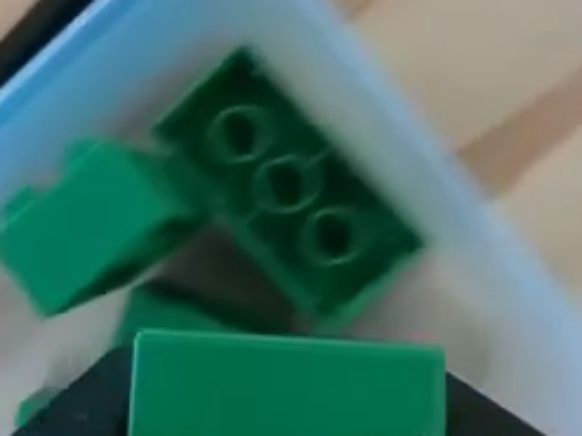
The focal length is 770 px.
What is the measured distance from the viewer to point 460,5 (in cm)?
20.0

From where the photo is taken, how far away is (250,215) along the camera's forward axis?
0.595 feet

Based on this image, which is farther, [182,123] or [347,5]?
[347,5]

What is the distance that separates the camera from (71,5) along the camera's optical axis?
0.598 feet

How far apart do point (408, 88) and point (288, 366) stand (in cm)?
13.2

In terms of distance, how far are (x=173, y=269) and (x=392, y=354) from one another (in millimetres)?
126

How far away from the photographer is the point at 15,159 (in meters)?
0.167

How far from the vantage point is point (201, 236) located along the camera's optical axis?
7.92 inches

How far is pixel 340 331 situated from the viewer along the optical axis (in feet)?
0.662

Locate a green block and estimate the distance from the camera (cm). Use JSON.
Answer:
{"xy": [288, 425], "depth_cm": 8.0}

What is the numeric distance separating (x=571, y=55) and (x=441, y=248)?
0.056 metres

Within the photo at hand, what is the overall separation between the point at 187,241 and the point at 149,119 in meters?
0.033

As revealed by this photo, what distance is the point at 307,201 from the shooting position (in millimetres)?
180

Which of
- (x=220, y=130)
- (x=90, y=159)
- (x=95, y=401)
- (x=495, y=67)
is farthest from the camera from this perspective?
(x=495, y=67)

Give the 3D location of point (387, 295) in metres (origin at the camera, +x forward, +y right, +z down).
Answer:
(0.201, 0.024, 0.020)

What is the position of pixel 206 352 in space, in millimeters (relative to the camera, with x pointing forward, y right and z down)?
(81, -9, 14)

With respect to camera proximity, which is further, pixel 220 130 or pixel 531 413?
pixel 531 413

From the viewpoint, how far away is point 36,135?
0.164 metres
